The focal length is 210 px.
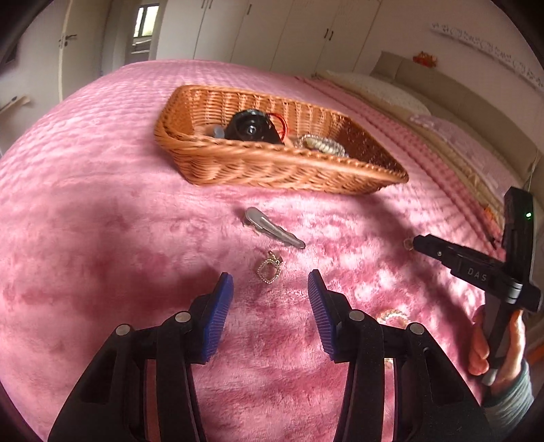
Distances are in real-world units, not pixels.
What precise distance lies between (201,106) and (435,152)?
0.89 metres

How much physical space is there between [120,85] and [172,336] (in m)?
0.65

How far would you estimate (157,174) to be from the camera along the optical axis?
0.584 feet

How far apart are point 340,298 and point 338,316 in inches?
0.58

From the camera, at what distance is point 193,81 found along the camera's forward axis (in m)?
0.47

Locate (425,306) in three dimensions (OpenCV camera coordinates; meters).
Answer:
(0.158, 0.084, 0.160)

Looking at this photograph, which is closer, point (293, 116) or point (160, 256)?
point (160, 256)

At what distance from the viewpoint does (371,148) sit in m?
0.28

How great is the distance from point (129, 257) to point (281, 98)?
0.29 m

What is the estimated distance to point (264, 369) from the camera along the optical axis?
9.9 cm

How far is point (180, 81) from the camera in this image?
0.45m

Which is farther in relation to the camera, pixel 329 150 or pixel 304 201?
pixel 329 150

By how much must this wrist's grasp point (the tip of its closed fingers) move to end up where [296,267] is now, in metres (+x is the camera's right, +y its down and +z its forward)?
(0.019, -0.003, 0.026)

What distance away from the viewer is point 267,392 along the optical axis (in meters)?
0.09

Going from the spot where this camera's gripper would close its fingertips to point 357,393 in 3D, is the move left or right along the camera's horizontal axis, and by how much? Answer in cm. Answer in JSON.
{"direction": "right", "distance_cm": 2.4}

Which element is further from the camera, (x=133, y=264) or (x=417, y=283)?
(x=417, y=283)

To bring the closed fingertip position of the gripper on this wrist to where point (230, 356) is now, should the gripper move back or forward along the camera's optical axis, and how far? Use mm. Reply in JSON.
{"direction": "back", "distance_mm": 32}

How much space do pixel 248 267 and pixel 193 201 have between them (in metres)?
0.08

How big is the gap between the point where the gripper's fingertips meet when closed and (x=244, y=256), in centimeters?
3.0

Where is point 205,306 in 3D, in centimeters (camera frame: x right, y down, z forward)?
(-3.0, 3.6, 8.6)

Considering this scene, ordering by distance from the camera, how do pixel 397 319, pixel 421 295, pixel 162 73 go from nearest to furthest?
pixel 397 319, pixel 421 295, pixel 162 73

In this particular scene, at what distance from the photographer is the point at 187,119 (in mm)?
224

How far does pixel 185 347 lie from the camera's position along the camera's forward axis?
63mm

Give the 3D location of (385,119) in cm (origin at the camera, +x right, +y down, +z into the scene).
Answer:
(53.6, -49.9, 79.3)

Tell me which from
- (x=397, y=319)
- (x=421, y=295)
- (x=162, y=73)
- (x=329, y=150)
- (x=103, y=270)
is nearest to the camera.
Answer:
(x=103, y=270)

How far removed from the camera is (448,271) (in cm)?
21.3

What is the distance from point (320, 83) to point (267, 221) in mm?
1368
